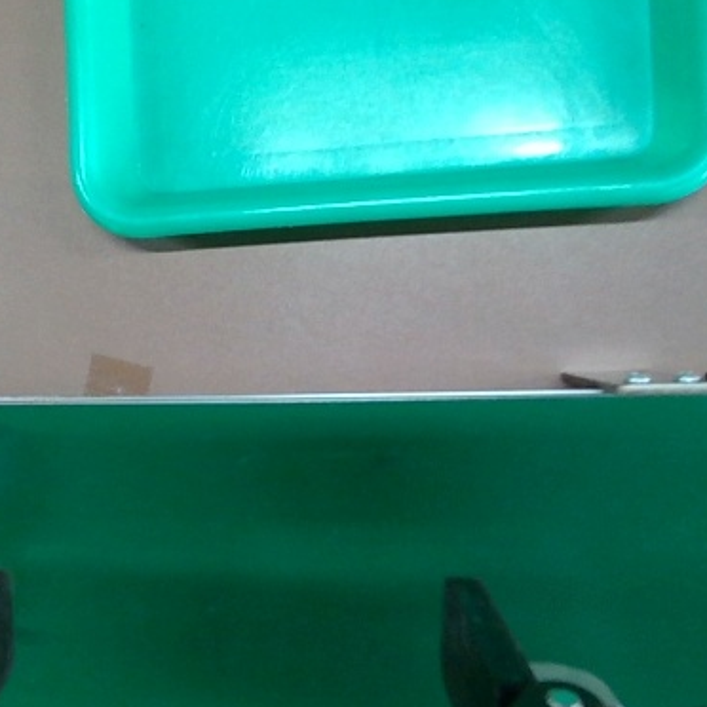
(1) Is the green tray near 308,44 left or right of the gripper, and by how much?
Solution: Right: 2.3 centimetres.
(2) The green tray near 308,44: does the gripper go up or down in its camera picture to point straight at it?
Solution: Up.
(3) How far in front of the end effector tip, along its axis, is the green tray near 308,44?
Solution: Approx. 16.4 centimetres.
